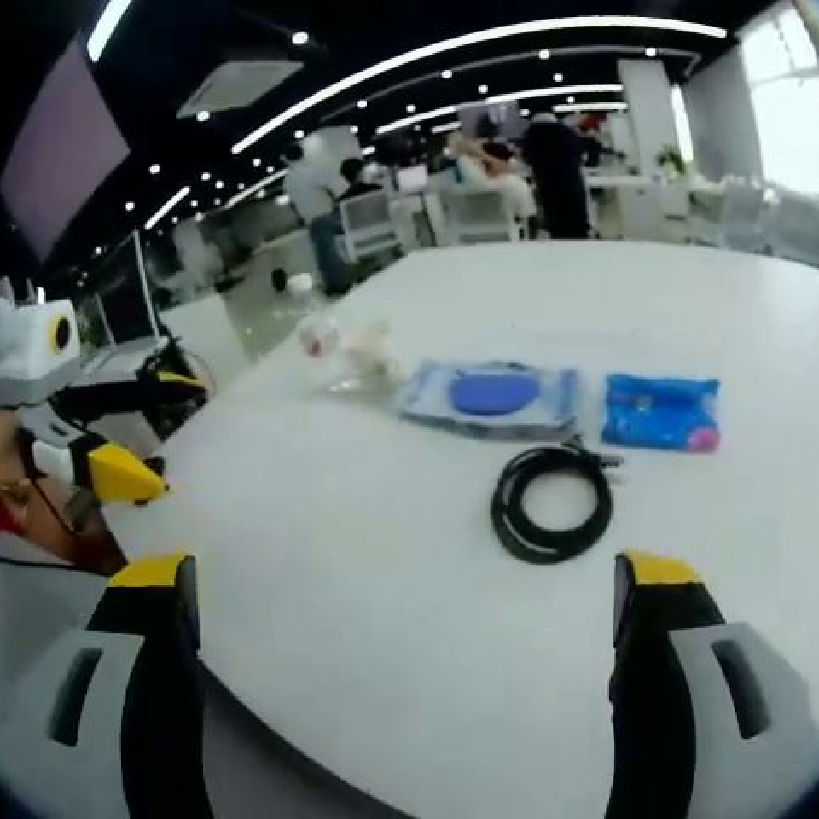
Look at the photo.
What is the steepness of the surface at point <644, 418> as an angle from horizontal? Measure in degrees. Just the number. 13
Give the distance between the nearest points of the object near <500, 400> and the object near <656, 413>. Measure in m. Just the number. 0.030
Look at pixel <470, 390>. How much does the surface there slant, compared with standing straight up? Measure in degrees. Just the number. 88
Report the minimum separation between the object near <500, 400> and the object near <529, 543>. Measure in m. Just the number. 0.021
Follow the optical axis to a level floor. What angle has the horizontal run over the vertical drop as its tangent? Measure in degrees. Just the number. 55
